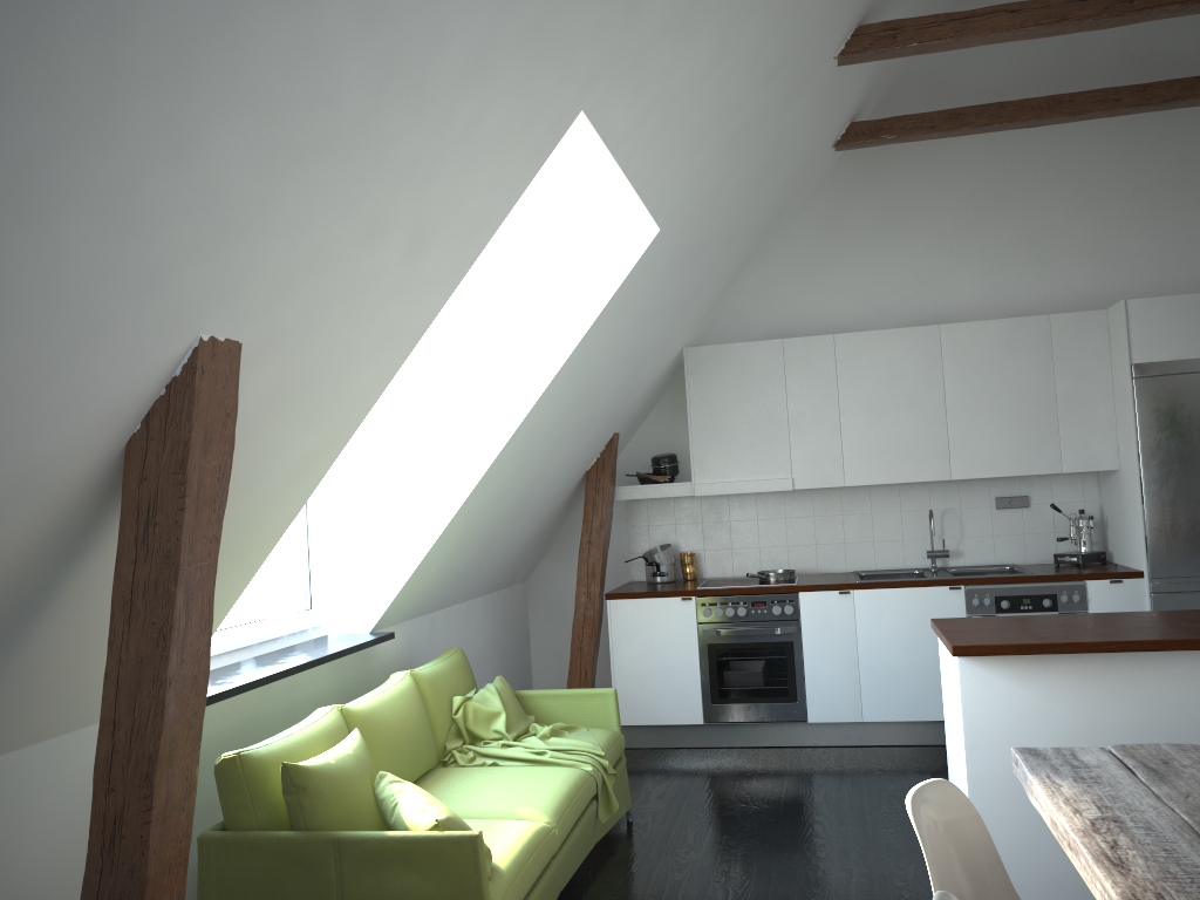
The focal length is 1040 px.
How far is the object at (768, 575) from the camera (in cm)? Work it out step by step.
Edges: (746, 576), (795, 575)
Real span ≈ 30.1 cm
Span in the image = √((795 − 746)² + (576 − 575)²) = 49 px
Distance from the camera = focal length × real span ÷ span in the image = 1040 × 30.1 ÷ 49 = 638.9 cm
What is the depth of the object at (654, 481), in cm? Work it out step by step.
Edges: (638, 479), (674, 481)
Real span ≈ 22.7 cm
Span in the image = √((674 − 638)² + (481 − 479)²) = 36 px
Distance from the camera = focal length × real span ÷ span in the image = 1040 × 22.7 ÷ 36 = 655.8 cm
